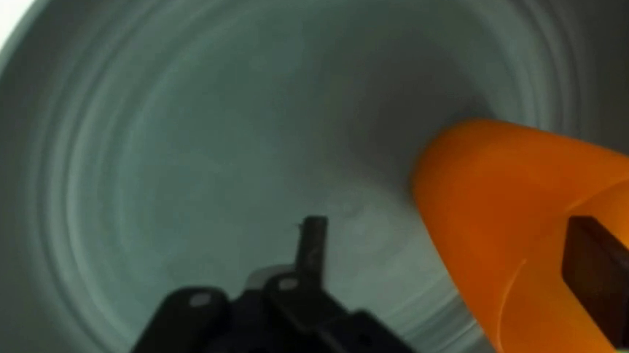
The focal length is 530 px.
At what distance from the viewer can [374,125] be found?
21.1 centimetres

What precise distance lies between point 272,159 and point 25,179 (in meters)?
0.08

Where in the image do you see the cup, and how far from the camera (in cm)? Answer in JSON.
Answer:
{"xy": [495, 193], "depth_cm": 17.3}

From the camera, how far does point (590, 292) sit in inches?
5.71

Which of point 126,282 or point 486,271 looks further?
point 126,282

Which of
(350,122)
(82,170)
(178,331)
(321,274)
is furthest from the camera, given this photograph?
(350,122)

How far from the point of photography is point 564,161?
164 millimetres

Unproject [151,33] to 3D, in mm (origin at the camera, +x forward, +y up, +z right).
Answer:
(168, 44, -50)

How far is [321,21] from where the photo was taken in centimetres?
18.4

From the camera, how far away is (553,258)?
194mm

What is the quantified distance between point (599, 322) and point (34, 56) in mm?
167

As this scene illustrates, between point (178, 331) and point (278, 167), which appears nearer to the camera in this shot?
point (178, 331)

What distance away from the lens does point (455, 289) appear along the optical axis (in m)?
0.27

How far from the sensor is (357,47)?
0.633 feet

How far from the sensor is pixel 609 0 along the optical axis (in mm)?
180

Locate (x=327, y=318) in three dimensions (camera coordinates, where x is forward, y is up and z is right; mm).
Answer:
(101, -27, 3)

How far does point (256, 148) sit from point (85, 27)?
72 mm

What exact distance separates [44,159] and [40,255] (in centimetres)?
3.6
